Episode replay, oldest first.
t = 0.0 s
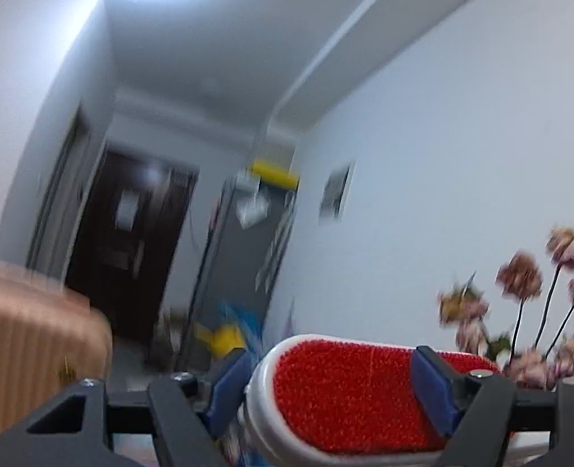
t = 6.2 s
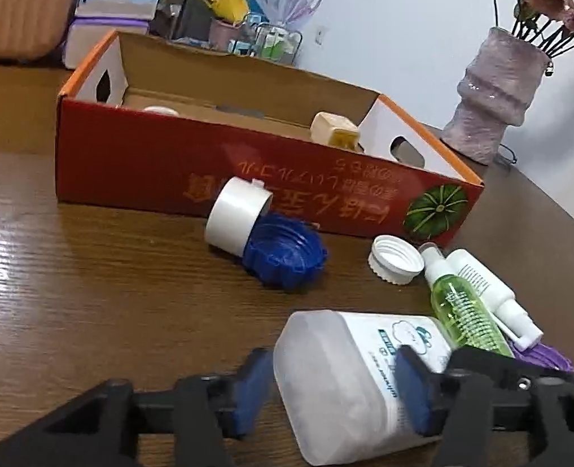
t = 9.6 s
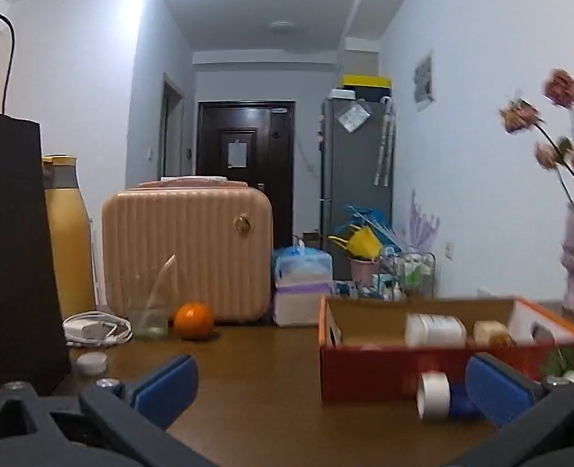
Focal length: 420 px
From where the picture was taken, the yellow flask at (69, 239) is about 0.7 meters away.
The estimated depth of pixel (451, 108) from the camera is 2.0 meters.
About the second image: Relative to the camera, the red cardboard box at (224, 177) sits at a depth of 0.3 meters.
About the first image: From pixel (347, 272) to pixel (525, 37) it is 1.3 meters.
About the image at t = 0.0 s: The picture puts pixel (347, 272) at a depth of 2.0 meters.
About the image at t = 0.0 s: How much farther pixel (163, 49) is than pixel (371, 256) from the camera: 1.4 meters.
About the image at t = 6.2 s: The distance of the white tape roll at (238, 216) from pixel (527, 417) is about 0.2 meters.
